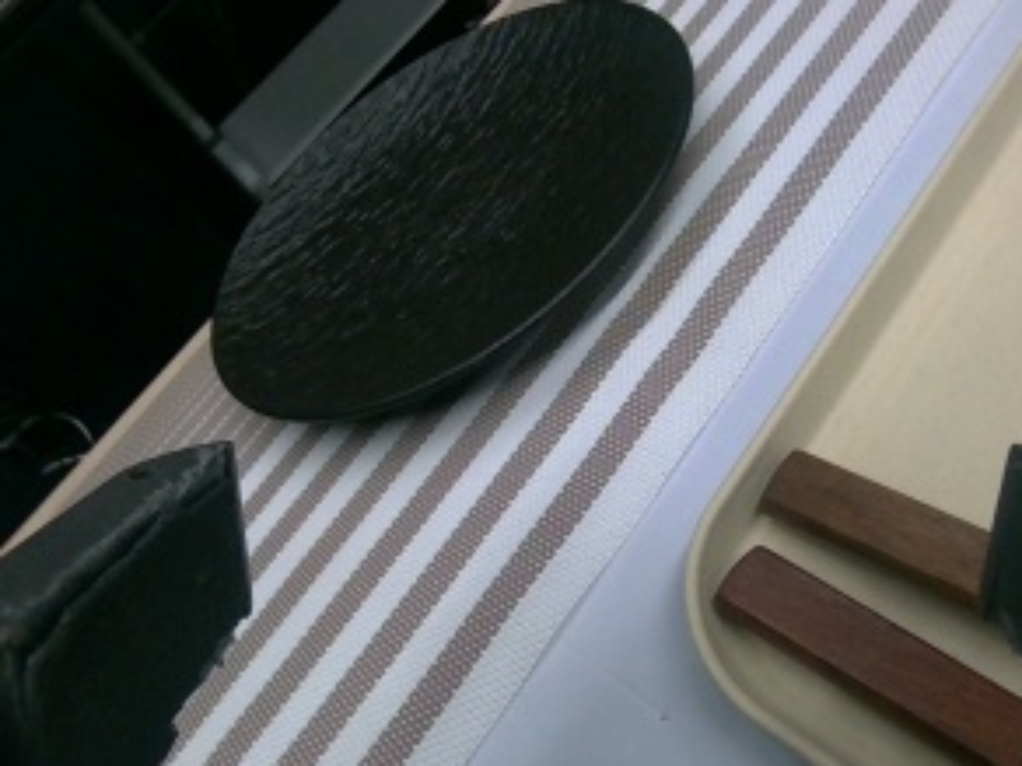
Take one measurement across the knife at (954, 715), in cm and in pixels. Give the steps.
Actual size ≈ 1.2 cm
Edge pixels: (942, 737), (978, 677)
Size in pixels = sqrt((978 - 942)^2 + (737 - 677)^2) = 70 px
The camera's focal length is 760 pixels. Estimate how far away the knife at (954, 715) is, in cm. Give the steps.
Depth = focal length * actual size / size in pixels = 760 * 1.2 / 70 = 13.0 cm
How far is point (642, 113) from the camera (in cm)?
25.4
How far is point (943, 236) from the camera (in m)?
0.190
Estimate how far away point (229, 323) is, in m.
0.304
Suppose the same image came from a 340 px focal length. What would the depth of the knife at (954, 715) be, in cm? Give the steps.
Depth = focal length * actual size / size in pixels = 340 * 1.2 / 70 = 5.8 cm
